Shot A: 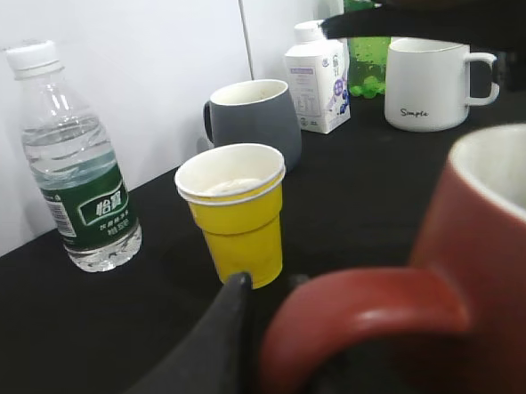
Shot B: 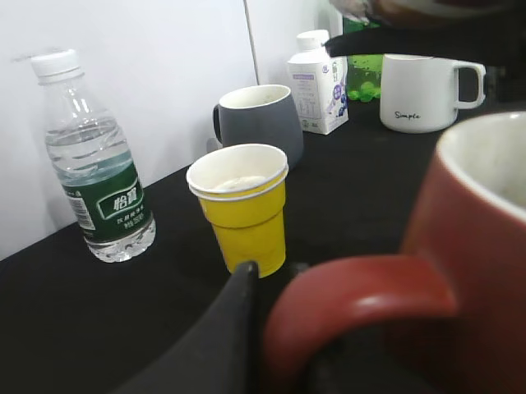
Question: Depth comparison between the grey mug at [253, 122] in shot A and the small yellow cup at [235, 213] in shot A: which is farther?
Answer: the grey mug

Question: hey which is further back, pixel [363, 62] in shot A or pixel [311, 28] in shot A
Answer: pixel [363, 62] in shot A

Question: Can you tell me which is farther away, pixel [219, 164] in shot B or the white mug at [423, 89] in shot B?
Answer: the white mug at [423, 89] in shot B

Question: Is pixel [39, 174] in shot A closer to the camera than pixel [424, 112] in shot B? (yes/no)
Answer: yes

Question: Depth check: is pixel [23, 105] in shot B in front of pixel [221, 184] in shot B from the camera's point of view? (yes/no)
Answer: no

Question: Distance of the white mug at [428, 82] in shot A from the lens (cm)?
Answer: roughly 46.2 cm

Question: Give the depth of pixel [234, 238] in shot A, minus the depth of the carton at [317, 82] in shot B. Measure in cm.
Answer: -22.4 cm

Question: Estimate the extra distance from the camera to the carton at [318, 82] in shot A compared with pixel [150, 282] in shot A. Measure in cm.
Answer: roughly 17.8 cm

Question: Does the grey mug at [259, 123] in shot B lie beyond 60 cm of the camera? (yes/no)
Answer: no

